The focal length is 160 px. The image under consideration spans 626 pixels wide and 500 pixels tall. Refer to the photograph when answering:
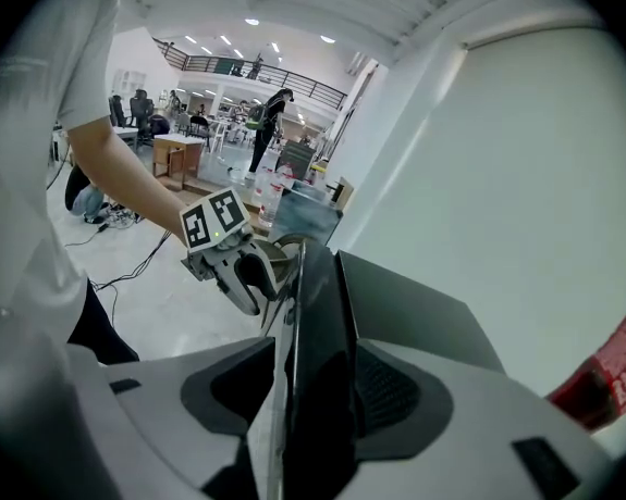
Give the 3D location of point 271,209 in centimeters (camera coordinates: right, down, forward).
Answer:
(-49.2, -49.0, 191.3)

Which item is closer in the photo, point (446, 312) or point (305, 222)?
point (446, 312)

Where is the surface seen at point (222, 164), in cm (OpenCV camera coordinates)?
(-174.0, -166.9, 278.3)

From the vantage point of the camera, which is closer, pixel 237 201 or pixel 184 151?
pixel 237 201

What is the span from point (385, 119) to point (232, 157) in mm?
3452

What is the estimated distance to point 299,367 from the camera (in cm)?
9.2

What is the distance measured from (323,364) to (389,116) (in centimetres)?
162.0

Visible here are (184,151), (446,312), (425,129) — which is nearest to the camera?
(446,312)

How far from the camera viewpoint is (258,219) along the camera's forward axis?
2.039 meters

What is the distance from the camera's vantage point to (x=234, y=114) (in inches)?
158.15

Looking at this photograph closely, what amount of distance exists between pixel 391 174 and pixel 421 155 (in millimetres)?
266

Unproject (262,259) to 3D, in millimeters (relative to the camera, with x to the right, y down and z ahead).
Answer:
(-95, 17, 306)

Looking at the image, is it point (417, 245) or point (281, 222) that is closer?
point (417, 245)

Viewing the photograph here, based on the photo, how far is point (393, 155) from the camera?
1039 mm

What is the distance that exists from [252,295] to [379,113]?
6.247ft

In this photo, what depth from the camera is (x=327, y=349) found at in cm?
10.4

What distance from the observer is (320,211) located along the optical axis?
1.293 metres

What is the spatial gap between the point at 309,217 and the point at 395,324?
1.223 metres

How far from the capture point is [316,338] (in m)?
0.108

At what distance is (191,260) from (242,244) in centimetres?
8.7

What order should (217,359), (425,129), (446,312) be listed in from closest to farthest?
(217,359) < (446,312) < (425,129)

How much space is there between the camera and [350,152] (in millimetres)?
1854

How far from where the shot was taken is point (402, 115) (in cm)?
88.0
